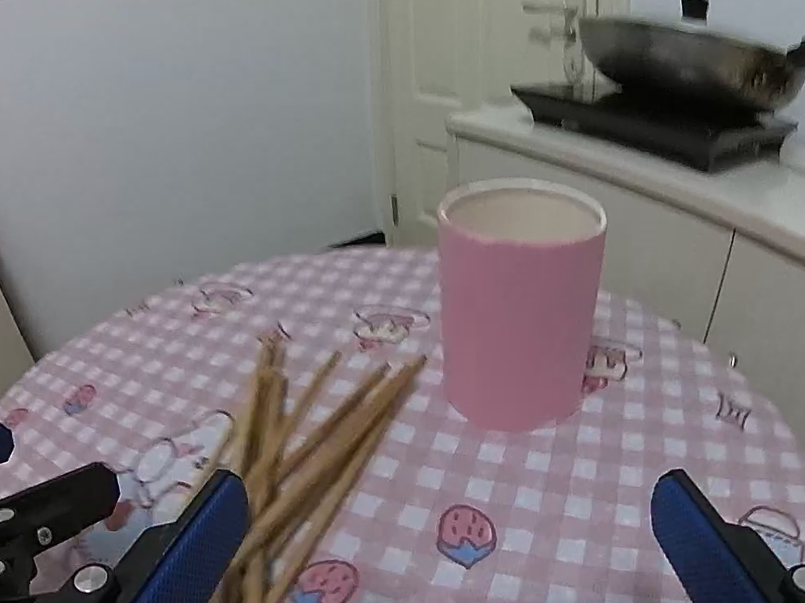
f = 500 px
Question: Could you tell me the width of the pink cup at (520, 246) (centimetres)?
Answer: Approximately 7.3 centimetres.

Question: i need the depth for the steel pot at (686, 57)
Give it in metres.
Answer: Somewhere near 0.435 metres.

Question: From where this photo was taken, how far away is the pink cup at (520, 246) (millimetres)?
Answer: That's 198 millimetres.

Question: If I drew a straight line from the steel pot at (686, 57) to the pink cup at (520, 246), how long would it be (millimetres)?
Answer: Around 421 millimetres, point to point.

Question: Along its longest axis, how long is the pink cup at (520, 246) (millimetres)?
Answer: It's 133 millimetres long.

